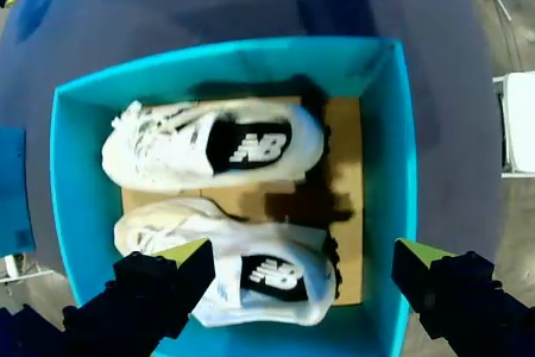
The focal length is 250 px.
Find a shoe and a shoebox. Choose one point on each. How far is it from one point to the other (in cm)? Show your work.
Shoe: at (172, 148), depth: about 21.0 cm
Shoebox: at (339, 70), depth: about 22.9 cm
Offset in the image plane: about 17.1 cm
Depth offset = 22.9 - 21.0 = 1.9 cm
Total distance = sqrt(offset in the image plane^2 + depth offset^2) = sqrt(17.1^2 + 1.9^2) = 17.2 cm
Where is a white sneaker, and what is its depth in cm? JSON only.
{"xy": [276, 277], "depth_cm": 25.3}
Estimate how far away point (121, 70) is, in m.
0.179
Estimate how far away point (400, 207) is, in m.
0.186
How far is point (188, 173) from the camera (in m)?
0.211
